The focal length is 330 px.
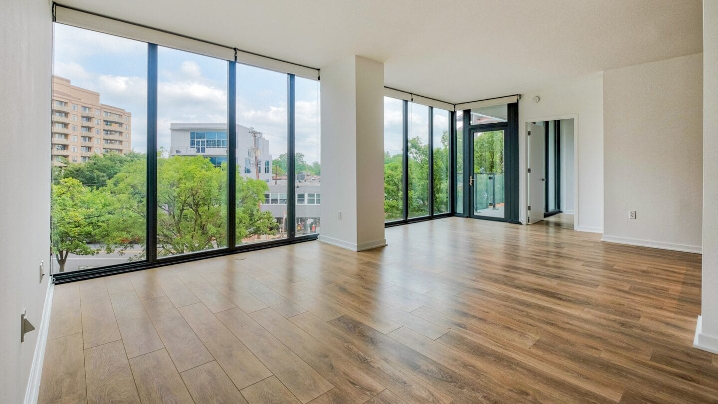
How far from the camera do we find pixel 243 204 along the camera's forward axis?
4430 mm

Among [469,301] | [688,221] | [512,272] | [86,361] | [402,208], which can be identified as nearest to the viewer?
[86,361]

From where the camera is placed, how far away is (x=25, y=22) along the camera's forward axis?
5.21 ft

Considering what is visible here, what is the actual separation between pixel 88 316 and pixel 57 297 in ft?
2.24

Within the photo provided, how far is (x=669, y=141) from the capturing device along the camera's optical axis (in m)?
4.36

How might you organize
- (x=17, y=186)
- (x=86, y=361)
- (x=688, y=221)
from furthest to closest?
(x=688, y=221) → (x=86, y=361) → (x=17, y=186)

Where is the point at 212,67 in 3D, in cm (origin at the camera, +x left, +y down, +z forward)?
(182, -167, 416)

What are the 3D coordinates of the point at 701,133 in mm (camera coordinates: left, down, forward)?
(-4403, -881, 4285)

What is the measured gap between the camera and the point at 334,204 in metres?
4.84

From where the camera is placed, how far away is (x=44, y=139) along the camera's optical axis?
255cm

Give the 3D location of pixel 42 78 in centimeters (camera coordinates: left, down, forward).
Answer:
(220, -86, 232)

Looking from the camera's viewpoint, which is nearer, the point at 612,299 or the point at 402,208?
the point at 612,299

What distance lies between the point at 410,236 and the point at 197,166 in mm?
3243

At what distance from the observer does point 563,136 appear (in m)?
8.84

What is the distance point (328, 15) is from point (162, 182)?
257 cm

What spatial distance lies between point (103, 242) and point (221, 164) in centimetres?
149

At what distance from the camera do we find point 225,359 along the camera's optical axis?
5.93 feet

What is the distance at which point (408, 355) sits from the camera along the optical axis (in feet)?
6.01

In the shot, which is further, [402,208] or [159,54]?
[402,208]

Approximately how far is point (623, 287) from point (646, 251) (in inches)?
78.6

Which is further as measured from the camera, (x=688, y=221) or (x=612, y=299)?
(x=688, y=221)

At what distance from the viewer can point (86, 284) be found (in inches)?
123

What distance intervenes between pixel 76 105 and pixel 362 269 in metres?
3.28
